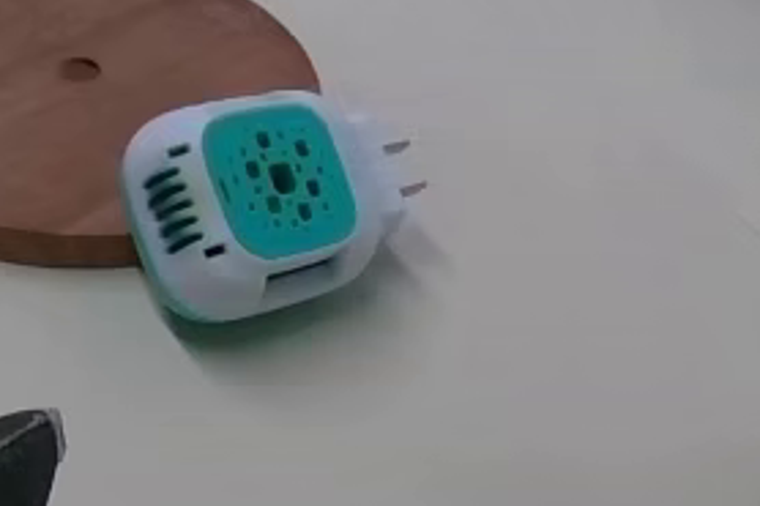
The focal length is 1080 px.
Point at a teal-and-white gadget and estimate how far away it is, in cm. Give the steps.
Position in the image: (263, 198)
Opposite edges: (132, 233), (394, 167)
Apparent size = √((394 - 132)² + (233 - 167)²) = 270 px
Real size ≈ 6.7 cm
Distance from the camera = focal length · real size / apparent size = 1080 · 6.7 / 270 = 26.8 cm
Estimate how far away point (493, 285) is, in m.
0.300
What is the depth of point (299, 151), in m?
0.258
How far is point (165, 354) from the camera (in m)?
0.264
